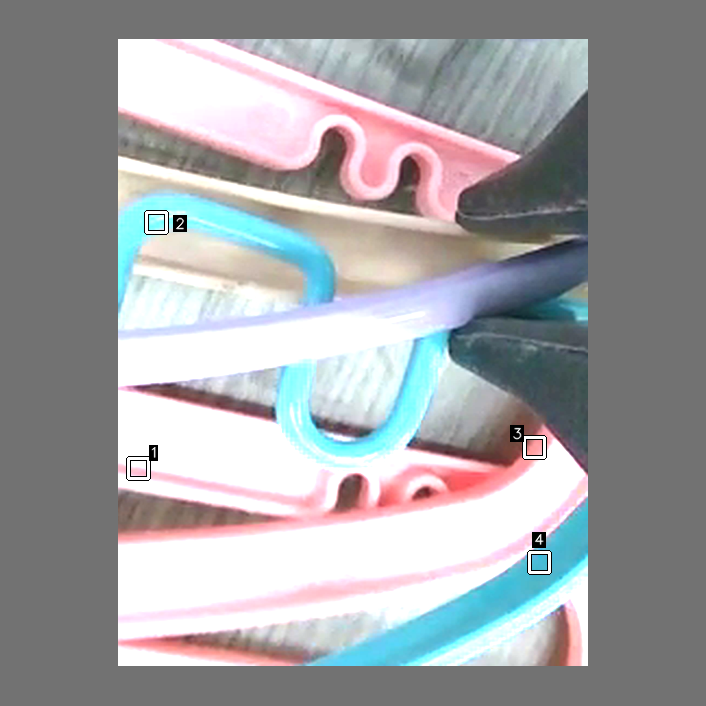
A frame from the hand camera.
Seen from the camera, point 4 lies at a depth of 153mm.
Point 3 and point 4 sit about 30mm from each other.
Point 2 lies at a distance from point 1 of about 44mm.
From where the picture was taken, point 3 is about 178mm away.
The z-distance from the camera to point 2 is 145mm.
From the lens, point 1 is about 163mm away.
